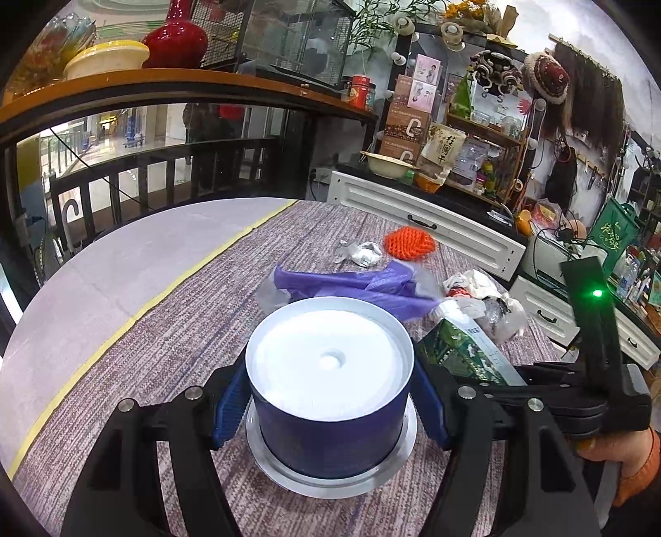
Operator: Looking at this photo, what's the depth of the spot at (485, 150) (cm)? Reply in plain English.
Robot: The camera is separated from the spot at (485, 150) by 80.7 cm.
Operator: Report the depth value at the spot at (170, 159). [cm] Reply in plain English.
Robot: Seen from the camera, the spot at (170, 159) lies at a depth of 86.4 cm.
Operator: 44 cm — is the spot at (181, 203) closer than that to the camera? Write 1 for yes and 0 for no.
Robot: 0
